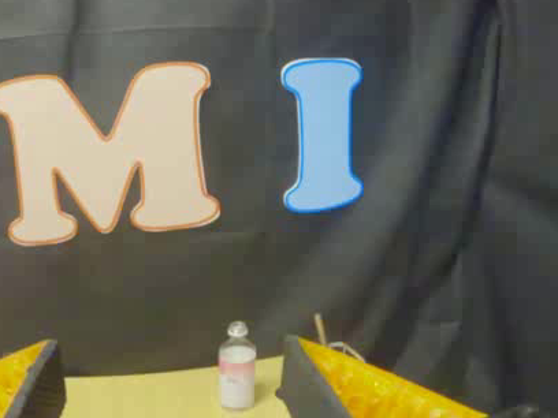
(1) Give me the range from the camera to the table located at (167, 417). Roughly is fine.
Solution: 0.67 meters
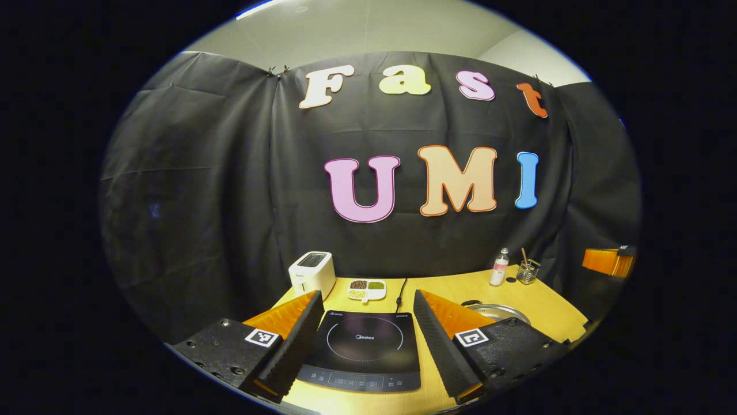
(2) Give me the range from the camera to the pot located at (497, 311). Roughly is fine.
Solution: 0.38 meters
